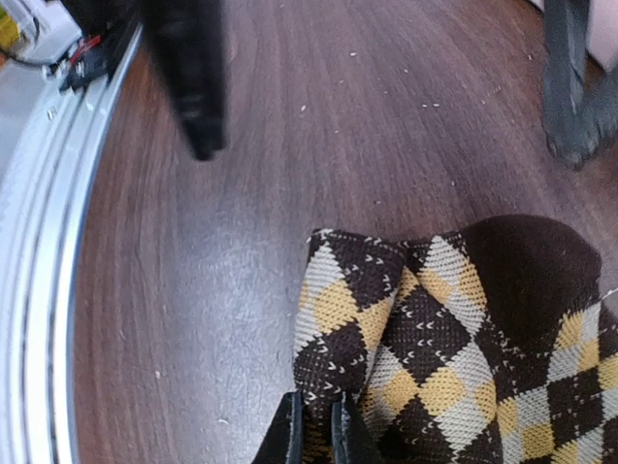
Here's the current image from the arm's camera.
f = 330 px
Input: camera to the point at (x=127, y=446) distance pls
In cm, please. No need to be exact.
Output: 10 cm
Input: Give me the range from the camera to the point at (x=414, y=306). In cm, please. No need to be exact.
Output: 10 cm
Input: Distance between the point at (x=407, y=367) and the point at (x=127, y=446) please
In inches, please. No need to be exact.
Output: 5 in
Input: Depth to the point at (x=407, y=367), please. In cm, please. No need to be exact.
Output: 9 cm
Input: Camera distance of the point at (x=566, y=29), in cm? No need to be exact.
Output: 6 cm
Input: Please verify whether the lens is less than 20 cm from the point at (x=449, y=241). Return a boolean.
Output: True
